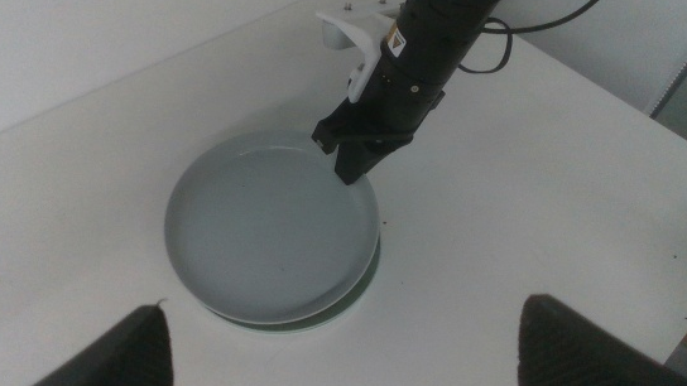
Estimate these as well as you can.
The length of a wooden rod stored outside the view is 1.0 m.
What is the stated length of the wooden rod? 1.0 m
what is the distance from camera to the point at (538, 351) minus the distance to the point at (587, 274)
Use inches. -17.2
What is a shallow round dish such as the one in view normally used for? Holding or serving food.
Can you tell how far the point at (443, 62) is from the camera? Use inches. 16.1
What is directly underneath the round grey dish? Another round dish with a greenish edge is beneath the grey dish.
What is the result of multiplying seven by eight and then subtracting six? The result is fifty.
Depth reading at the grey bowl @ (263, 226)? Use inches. 21.4
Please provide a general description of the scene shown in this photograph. A black robotic arm with a gripper reaches in from the top of the view and touches the edge of a round grey dish. The dish rests on a pale, mostly bare surface, with another round, greenish item partly visible. Two dark, blurred gripper fingers appear at the lower edge of the image.
